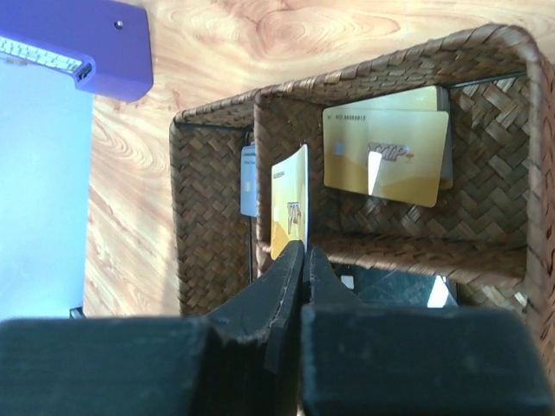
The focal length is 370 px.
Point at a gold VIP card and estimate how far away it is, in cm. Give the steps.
Position in the image: (384, 143)
Endpoints: (382, 197), (386, 110)
Apparent size = √((386 - 382)² + (197 - 110)²) = 87 px
Physical size ≈ 5.3 cm
Depth = focal length · physical size / apparent size = 370 · 5.3 / 87 = 22.5 cm
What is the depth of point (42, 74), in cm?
60.8
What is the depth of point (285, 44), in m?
0.313
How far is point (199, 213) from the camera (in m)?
0.314
